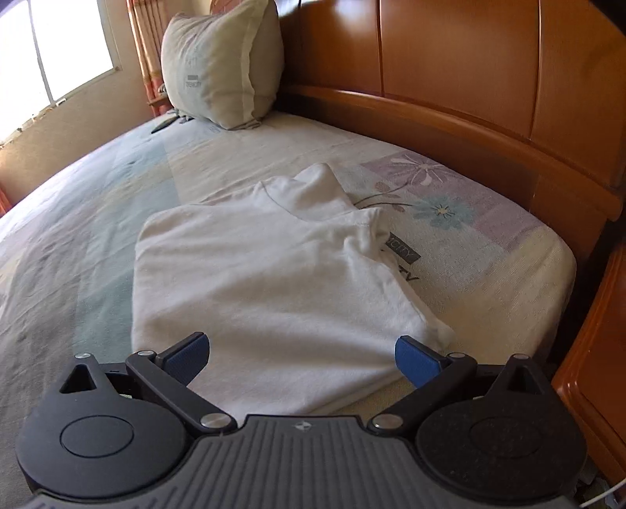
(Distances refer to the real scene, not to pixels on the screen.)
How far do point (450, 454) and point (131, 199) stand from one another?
1.819ft

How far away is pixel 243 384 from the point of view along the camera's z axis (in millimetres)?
163

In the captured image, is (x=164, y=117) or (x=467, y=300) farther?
(x=164, y=117)

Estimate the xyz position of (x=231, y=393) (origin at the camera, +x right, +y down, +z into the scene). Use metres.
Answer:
(-0.043, 0.074, 0.159)

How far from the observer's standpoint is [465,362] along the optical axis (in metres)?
0.08

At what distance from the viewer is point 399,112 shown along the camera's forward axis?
36.4 centimetres

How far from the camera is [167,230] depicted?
0.28m

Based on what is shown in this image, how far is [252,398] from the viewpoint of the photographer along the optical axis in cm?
15.6

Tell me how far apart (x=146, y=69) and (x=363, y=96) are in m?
2.17

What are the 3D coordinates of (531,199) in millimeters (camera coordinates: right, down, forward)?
(264, -81, 252)

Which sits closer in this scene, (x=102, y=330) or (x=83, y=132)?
(x=102, y=330)

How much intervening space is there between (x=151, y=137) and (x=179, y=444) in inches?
41.79

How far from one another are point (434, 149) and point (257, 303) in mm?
328

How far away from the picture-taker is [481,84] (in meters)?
0.24

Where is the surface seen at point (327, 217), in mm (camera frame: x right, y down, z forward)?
(20, -42, 234)

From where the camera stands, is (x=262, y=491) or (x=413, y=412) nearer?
(x=262, y=491)

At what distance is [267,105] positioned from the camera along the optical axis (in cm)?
60.7

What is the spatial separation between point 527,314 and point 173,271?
28.9 centimetres

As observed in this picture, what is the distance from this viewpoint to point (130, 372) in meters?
0.07

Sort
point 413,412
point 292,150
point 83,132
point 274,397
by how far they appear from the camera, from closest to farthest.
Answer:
point 413,412 < point 274,397 < point 292,150 < point 83,132

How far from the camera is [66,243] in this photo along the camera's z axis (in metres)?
0.40

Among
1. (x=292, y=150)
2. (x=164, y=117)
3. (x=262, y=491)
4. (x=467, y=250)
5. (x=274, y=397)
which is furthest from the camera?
(x=164, y=117)

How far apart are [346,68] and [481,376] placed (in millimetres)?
540
